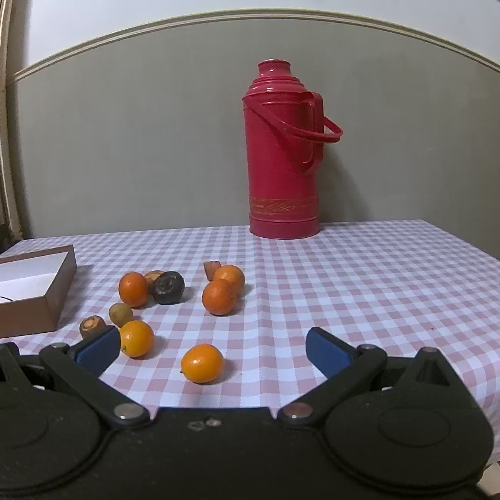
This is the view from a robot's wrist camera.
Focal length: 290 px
The dark round fruit at (168, 287) is roughly 37mm across.
The distance from the dark round fruit at (168, 287) to the tall red flask at (286, 106) is 375mm.
The range from the camera to the dark round fruit at (168, 287) is 329mm.
